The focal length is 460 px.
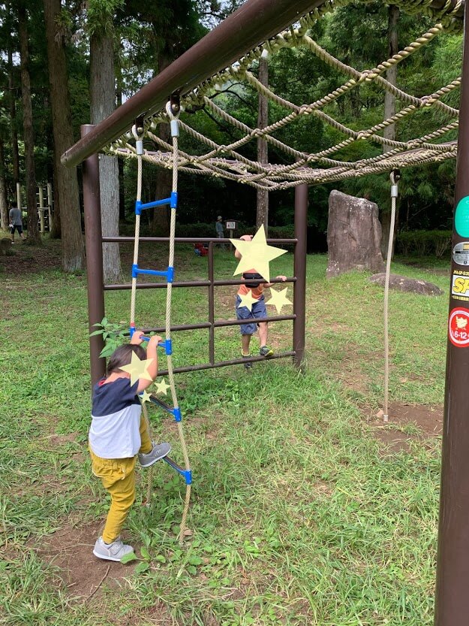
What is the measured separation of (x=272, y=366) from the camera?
398 centimetres

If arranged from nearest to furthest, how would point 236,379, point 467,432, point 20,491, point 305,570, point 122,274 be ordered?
point 467,432
point 305,570
point 20,491
point 236,379
point 122,274

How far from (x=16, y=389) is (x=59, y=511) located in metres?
1.54

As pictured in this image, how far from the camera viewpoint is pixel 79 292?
7379 mm

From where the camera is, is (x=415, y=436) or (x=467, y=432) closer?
(x=467, y=432)

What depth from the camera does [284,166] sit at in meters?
3.35

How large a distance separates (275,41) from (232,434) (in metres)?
2.06

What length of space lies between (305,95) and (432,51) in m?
4.63

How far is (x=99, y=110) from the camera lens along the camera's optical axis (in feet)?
25.6

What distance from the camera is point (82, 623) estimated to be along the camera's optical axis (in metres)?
1.49

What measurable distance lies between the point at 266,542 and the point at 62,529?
88 cm

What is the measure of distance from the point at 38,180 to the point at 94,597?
2224 centimetres

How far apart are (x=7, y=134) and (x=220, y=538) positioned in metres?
21.0

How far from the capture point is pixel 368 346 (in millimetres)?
4797

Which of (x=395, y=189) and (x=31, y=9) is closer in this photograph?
(x=395, y=189)

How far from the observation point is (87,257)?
2.81 m

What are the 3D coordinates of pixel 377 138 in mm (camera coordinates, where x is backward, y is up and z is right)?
(-2465, 924, 757)

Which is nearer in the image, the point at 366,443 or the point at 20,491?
the point at 20,491

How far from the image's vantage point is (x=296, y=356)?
152 inches

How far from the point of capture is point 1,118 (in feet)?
66.9

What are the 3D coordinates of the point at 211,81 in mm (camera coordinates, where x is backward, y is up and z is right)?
(-1640, 816, -82)

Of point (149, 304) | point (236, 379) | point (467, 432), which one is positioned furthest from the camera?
point (149, 304)

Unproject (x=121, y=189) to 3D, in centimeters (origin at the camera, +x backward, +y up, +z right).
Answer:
(-1995, 529, -487)
